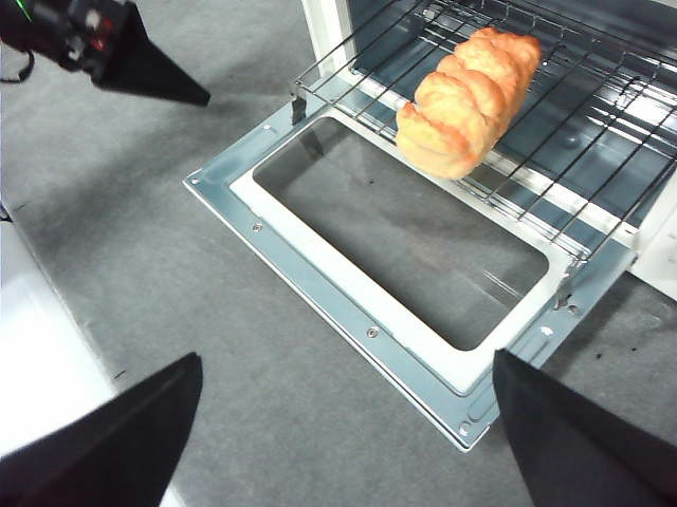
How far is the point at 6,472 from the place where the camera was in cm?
7.1

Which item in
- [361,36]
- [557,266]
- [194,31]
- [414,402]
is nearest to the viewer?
[414,402]

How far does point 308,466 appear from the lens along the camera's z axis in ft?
0.986

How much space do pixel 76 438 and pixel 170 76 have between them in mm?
346

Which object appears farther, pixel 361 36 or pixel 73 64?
pixel 361 36

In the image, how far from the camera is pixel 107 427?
8.4 centimetres

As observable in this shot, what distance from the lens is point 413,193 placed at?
0.397 meters

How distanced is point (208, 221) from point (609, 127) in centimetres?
33.3

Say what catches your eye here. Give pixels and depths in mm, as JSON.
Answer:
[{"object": "lumpy golden-orange loaf", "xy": [465, 101], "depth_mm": 275}]

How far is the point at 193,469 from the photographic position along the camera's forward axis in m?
0.310

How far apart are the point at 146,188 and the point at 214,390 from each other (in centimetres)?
21.2

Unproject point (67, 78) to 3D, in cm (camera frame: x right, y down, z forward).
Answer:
(-32.2, -20.0, 55.2)

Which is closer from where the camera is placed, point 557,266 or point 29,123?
point 557,266

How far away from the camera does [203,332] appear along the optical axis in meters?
0.359

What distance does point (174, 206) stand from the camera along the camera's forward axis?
1.403 feet

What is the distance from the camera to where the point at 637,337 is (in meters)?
0.312

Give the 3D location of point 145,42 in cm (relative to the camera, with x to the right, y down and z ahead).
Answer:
(-14.6, -15.2, 34.7)

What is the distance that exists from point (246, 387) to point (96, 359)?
4.79 inches
